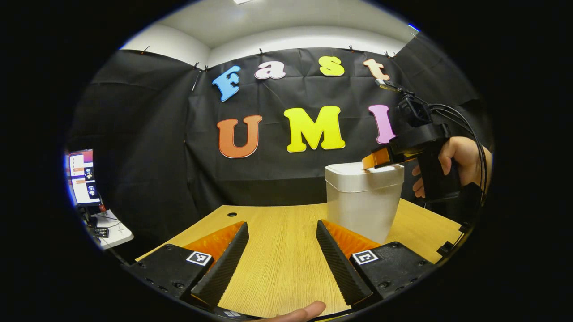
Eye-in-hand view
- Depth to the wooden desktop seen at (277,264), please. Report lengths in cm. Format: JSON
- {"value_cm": 30.3}
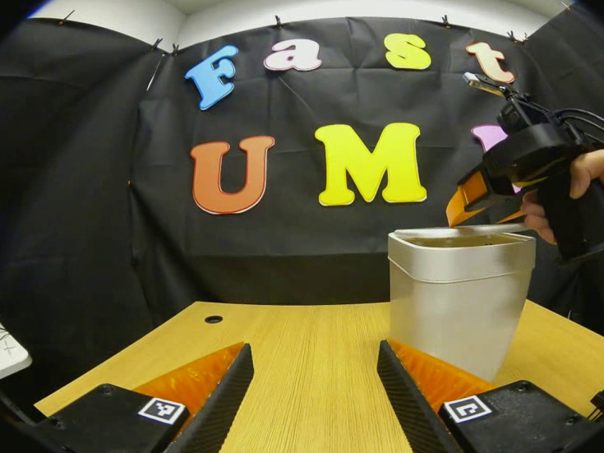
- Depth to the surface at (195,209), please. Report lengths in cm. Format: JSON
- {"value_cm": 82.6}
